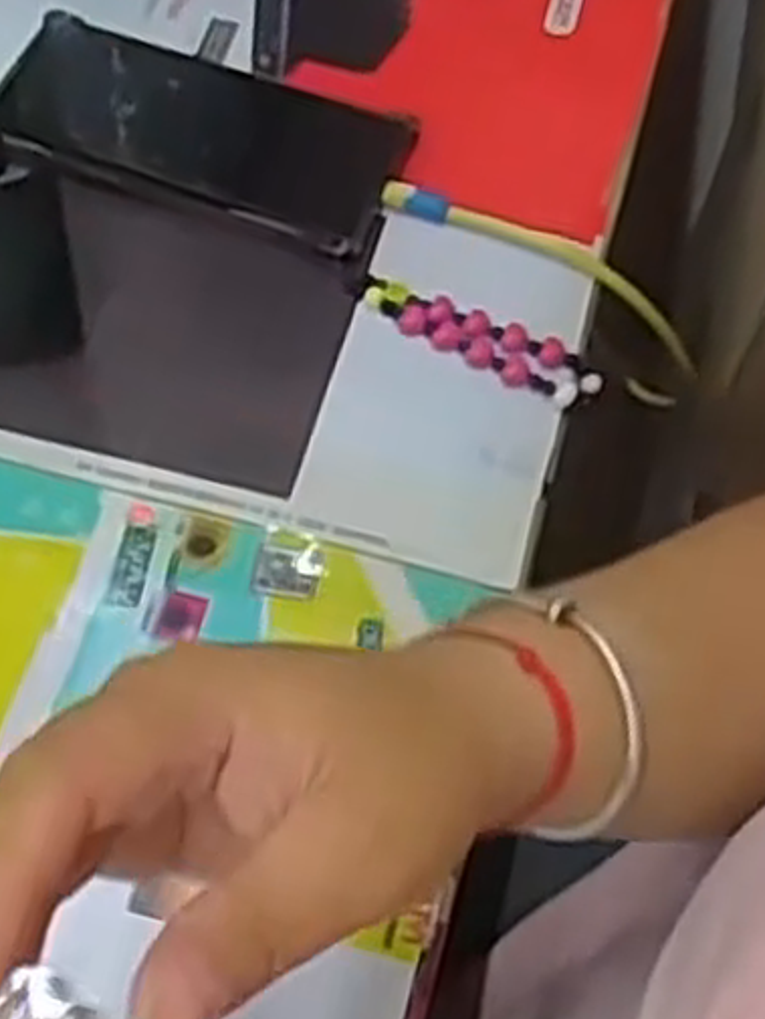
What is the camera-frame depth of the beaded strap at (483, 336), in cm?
53.9
